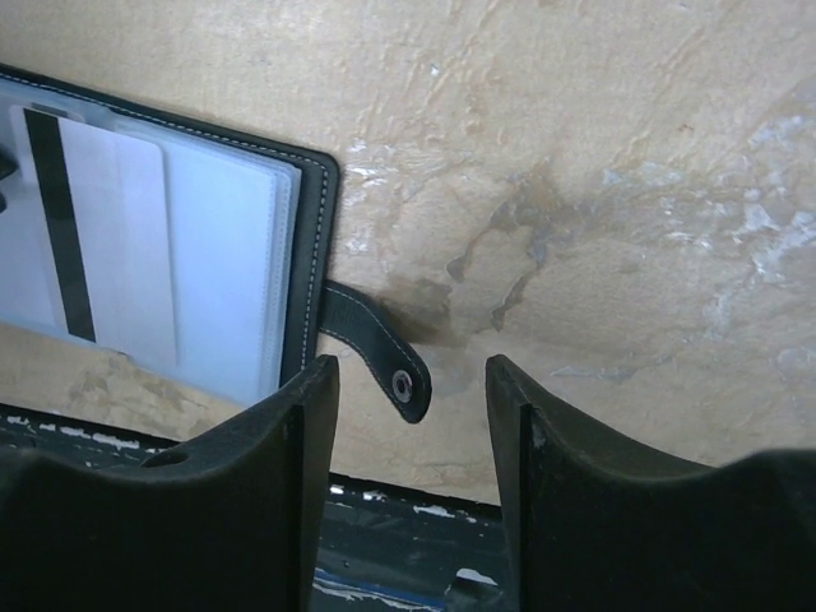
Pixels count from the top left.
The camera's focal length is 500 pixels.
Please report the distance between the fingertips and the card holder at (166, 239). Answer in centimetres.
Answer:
Distance is 9.3 cm.
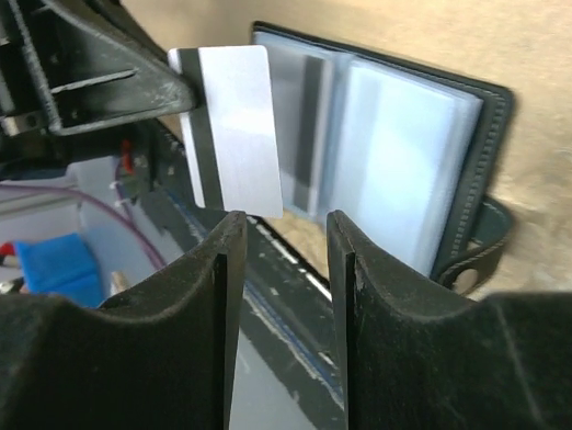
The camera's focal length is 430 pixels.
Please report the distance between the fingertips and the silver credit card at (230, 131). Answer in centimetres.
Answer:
Distance is 7.5 cm.
